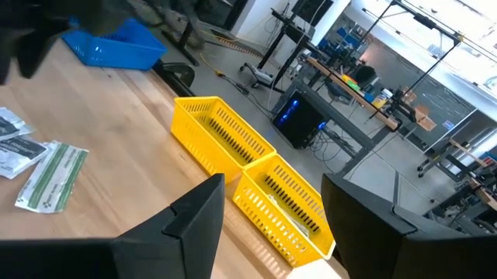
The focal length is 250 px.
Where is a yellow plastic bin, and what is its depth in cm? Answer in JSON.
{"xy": [272, 208], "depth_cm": 32.1}
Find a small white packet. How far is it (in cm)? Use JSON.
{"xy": [23, 151], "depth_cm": 24.6}
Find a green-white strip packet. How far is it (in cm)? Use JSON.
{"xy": [47, 189], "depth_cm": 23.3}
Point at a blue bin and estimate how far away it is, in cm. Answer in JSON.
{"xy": [130, 49], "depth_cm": 44.0}
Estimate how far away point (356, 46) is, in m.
4.13
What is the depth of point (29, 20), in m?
0.22
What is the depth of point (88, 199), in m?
0.25
